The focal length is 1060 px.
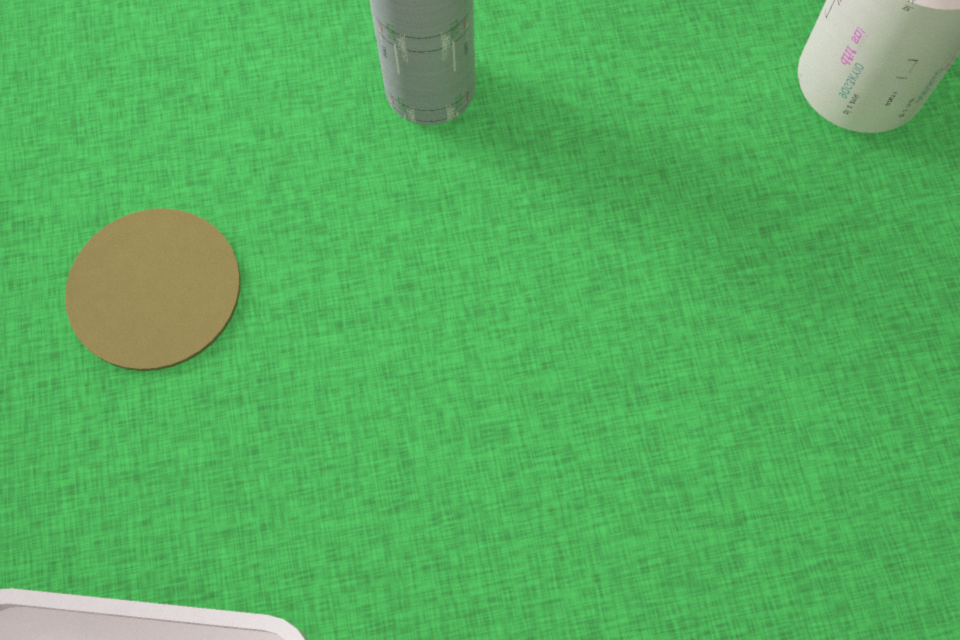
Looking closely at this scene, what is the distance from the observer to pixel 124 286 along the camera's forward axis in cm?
57.9

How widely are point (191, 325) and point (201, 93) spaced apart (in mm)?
148

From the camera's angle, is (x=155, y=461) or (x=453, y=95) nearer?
(x=155, y=461)

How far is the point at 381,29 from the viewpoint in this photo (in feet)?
1.784

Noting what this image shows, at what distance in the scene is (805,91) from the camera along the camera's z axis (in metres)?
0.612

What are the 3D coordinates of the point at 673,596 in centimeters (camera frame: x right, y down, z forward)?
(9.5, 13.6, 52.2)

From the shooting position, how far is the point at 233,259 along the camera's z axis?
0.584 metres

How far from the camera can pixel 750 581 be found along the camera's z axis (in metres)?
0.524

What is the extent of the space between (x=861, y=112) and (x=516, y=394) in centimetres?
24.8

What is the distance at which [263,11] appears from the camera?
647 millimetres

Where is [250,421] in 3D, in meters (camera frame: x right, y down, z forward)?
(-0.120, 0.053, 0.556)

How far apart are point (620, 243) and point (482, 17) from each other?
0.555 feet

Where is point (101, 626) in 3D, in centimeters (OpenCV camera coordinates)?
(-18.4, 14.9, 51.7)

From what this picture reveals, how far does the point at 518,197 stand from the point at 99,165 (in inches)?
9.50

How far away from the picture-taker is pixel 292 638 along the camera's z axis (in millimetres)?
499

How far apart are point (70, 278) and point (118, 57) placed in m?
0.146

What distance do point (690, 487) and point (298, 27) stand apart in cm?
35.5

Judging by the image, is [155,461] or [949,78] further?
[949,78]

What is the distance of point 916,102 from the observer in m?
0.584

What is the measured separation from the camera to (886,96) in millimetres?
571
